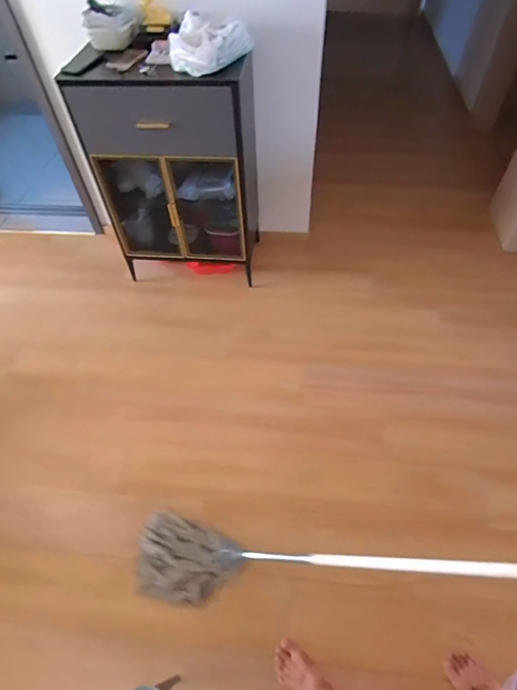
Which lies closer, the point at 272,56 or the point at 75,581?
the point at 75,581

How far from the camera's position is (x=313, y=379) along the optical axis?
5.218 ft

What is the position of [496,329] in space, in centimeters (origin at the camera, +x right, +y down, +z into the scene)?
(97.4, -6.2, 164.9)

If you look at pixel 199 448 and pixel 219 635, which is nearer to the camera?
pixel 219 635

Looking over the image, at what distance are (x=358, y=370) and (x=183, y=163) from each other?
1.006 metres

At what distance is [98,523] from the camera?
4.132 ft

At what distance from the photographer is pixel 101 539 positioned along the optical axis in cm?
123.1

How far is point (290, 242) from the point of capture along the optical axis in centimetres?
202.1

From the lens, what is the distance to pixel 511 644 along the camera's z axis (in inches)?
41.11

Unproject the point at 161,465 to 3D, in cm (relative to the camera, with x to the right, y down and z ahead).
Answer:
(-32.7, 40.6, 135.8)

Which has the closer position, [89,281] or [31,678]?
[31,678]

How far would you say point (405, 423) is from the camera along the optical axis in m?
1.440

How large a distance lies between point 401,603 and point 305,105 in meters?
1.672

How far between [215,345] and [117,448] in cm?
55.5

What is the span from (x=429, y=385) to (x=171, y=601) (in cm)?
111.2

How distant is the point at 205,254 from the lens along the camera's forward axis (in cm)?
175.0

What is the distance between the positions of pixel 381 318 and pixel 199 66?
110.9 cm

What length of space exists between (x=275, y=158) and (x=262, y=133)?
0.113 metres

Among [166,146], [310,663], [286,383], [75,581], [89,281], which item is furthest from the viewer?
[89,281]

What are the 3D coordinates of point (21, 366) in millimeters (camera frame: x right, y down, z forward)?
(-944, 86, 1606)

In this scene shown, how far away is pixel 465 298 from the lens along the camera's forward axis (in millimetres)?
1712

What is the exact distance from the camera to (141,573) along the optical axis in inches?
46.16

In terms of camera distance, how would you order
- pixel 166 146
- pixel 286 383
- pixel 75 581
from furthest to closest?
pixel 286 383 > pixel 166 146 > pixel 75 581
